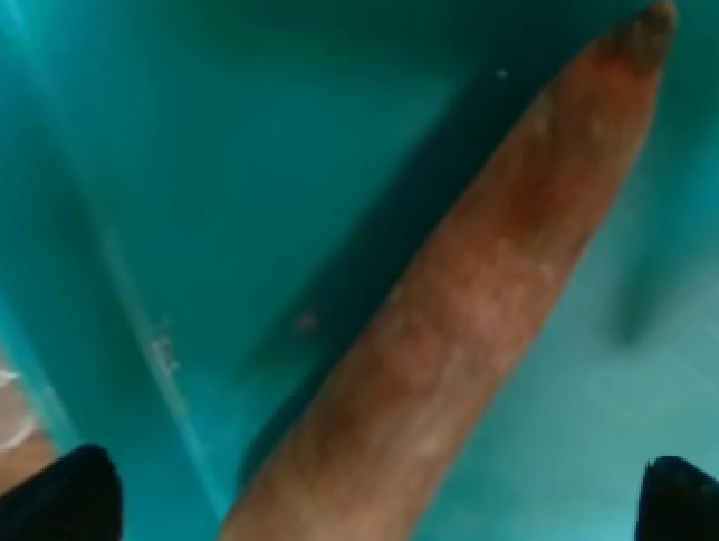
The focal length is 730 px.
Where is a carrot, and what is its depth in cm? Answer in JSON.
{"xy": [322, 519], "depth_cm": 10.2}
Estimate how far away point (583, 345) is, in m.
0.107
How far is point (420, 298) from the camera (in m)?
0.091
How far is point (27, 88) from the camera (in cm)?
10.2
